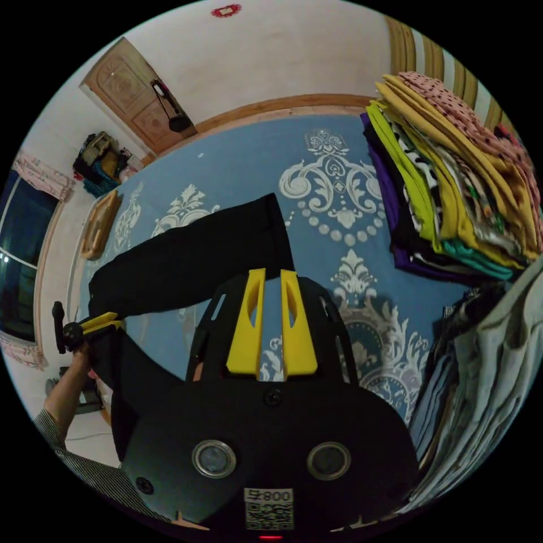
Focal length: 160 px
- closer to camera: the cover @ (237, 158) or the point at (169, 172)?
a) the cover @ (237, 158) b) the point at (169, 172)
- a) the cover @ (237, 158)
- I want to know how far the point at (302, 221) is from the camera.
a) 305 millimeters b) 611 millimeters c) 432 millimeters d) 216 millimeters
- a) 305 millimeters
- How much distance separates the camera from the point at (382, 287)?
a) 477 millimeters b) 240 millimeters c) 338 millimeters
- b) 240 millimeters
